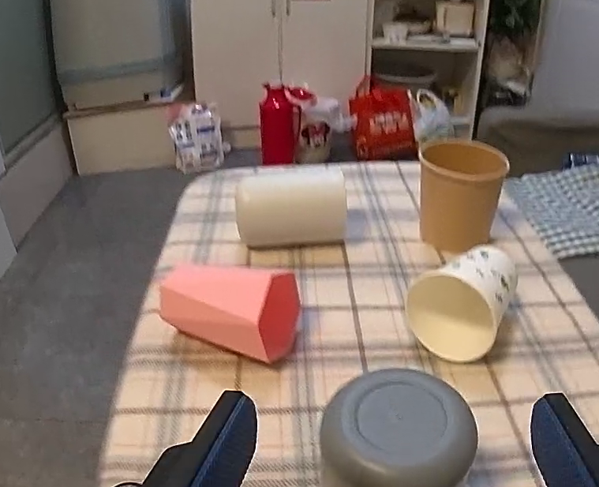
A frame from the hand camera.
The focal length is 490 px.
- depth of the surface at (210, 245): 0.5 m.
- the surface at (196, 116) distance from viewpoint: 1.8 m.
- the surface at (319, 74) vs the surface at (585, 442) nearer: The surface at (585, 442).
- the surface at (194, 99) z-depth: 1.9 m.
